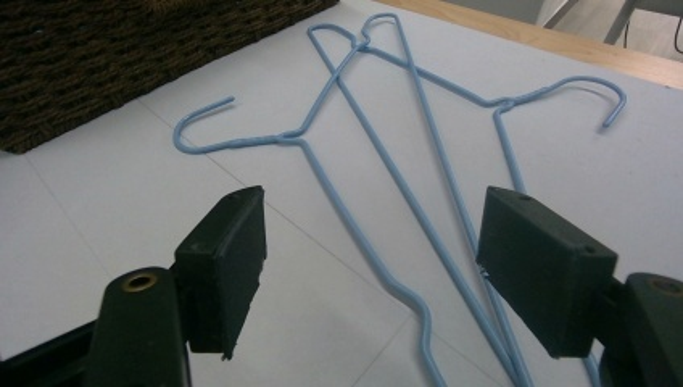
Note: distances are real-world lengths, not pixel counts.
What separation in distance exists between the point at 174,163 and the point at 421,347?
202 millimetres

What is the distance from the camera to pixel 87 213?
0.731 feet

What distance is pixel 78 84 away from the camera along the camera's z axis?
270mm

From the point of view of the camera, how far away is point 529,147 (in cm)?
24.8

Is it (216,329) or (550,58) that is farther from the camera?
(550,58)

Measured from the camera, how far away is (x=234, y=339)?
76mm

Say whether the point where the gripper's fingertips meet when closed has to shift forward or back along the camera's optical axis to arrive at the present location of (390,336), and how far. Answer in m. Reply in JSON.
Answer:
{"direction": "forward", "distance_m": 0.053}

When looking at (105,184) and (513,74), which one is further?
(513,74)

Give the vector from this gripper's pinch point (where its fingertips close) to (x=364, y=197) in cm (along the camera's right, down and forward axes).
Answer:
(0.6, -0.4, 11.1)

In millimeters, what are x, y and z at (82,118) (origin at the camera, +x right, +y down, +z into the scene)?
(-209, -60, 281)

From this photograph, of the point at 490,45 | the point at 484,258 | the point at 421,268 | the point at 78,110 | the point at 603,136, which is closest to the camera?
the point at 484,258

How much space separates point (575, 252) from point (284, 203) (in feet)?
0.57

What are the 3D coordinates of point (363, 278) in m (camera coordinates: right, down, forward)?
(0.012, 0.045, 0.186)

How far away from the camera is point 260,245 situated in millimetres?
97

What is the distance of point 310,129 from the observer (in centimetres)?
27.1

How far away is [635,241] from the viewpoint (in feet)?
0.64

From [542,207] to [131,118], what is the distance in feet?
1.01

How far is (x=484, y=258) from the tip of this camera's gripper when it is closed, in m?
0.04

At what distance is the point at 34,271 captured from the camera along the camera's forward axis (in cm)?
19.6

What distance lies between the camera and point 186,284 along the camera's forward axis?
0.229 ft

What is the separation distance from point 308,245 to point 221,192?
74mm

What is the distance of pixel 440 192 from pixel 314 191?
0.08 m

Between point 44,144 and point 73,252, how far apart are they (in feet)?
0.40

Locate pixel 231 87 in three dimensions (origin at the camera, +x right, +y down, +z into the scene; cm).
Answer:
(-9.8, -9.4, 31.3)

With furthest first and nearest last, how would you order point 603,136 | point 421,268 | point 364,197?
point 603,136 → point 364,197 → point 421,268

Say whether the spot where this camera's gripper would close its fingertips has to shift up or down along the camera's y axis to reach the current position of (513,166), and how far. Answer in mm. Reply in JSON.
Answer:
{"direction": "up", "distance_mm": 24}

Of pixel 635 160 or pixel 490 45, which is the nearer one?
pixel 635 160
